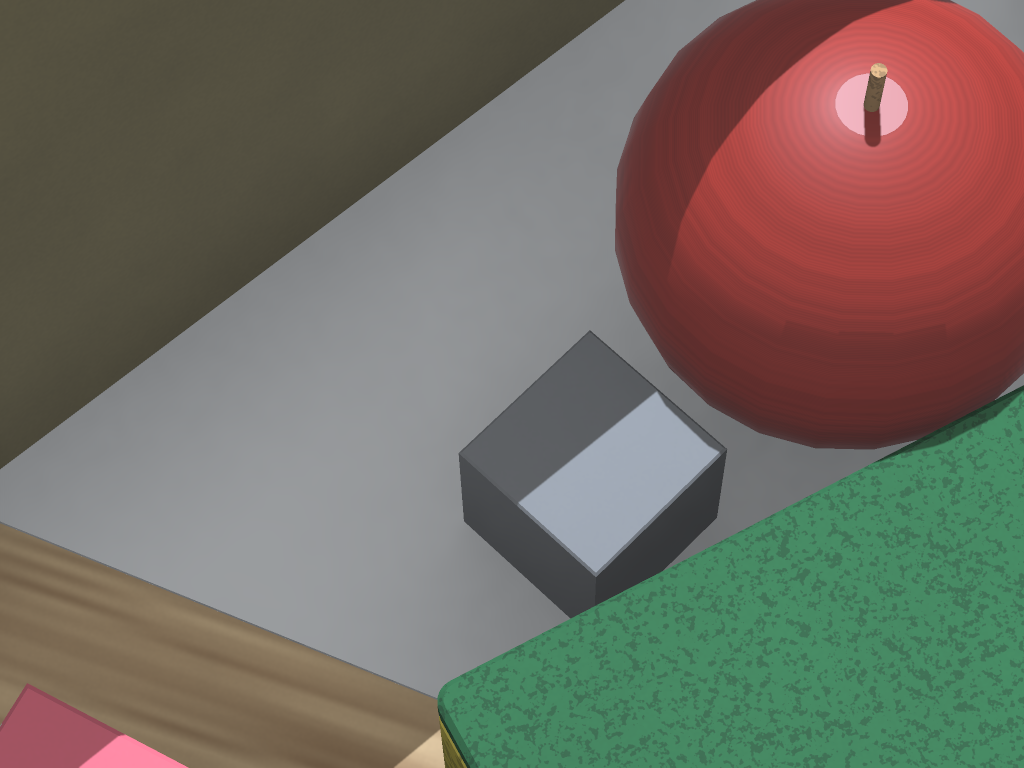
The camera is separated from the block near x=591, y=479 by 434 millimetres.
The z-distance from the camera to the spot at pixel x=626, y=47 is 503 millimetres.
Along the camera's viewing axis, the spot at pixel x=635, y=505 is 432 millimetres out.
